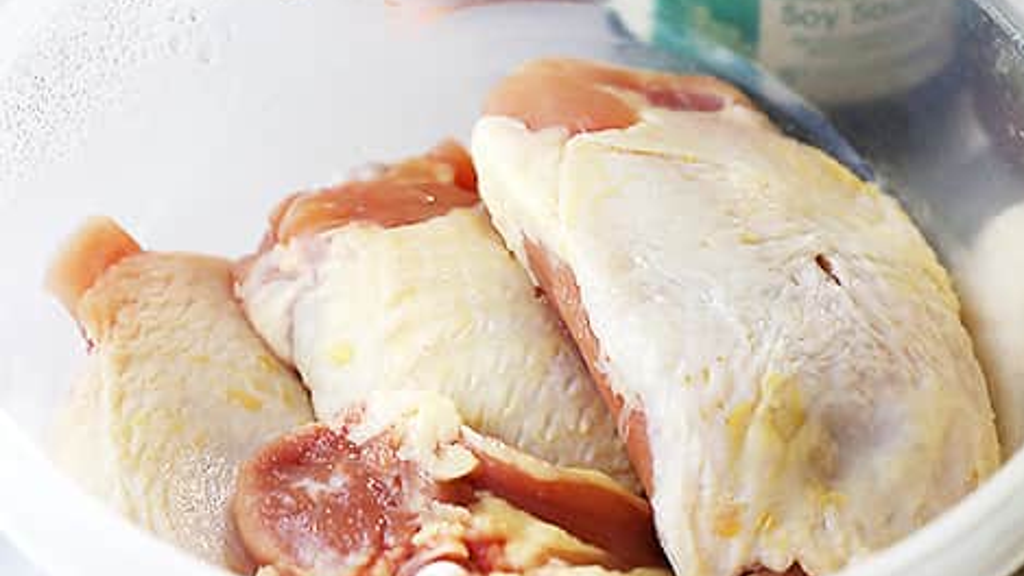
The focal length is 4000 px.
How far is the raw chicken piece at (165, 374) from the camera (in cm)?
60.4
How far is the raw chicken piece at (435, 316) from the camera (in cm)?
60.9
